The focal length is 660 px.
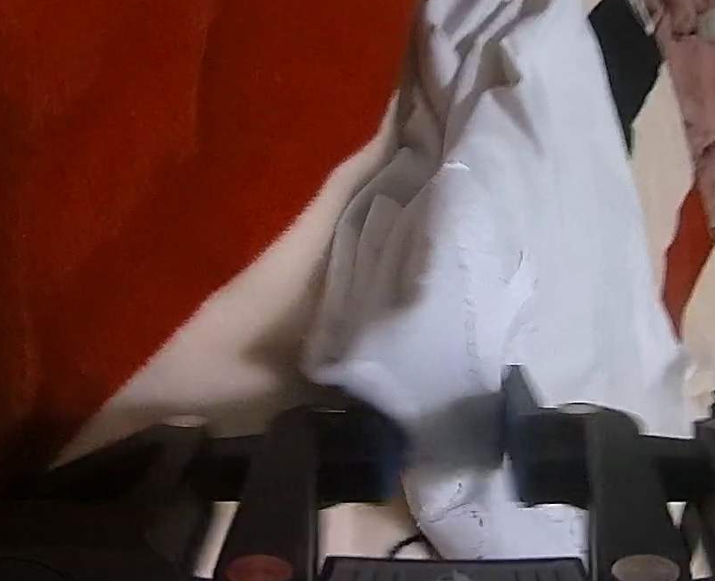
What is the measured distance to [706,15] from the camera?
0.981 m

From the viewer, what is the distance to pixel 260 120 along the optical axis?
0.154 meters

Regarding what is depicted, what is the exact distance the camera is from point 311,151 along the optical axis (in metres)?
0.164

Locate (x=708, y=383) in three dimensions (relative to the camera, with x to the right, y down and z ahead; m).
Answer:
(0.346, 0.101, 0.588)

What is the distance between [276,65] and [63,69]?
0.197 feet

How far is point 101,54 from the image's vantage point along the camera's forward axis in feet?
0.394

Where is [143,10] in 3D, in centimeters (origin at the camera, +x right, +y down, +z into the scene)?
(-4.8, -5.8, 12.7)

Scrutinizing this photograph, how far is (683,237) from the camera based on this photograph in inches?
21.22

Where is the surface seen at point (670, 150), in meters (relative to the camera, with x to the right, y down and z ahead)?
(0.271, -0.120, 0.518)

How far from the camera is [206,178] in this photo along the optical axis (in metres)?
0.144

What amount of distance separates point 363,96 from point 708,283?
554mm

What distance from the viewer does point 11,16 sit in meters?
0.103

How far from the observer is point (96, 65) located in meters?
0.119

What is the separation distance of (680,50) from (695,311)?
0.598 meters

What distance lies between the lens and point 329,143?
16.8 cm

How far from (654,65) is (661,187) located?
11.4 centimetres
